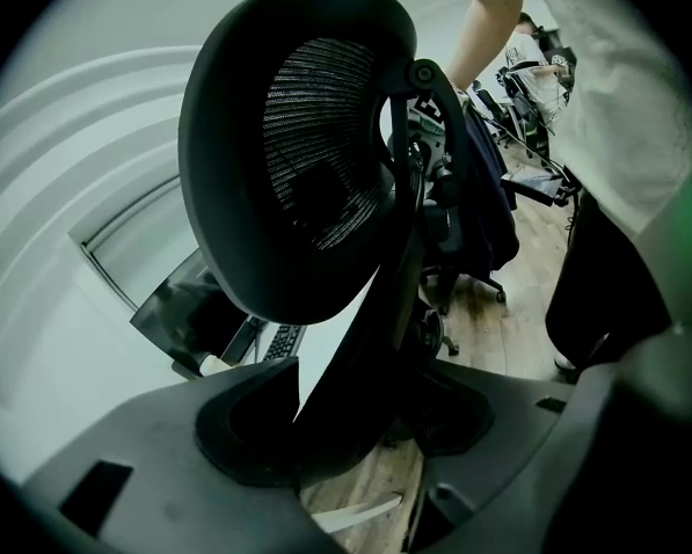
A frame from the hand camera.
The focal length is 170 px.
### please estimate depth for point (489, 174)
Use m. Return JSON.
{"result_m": 0.471}

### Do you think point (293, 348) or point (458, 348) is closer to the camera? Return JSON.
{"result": "point (293, 348)"}

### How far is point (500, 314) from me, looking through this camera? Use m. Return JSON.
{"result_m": 0.828}

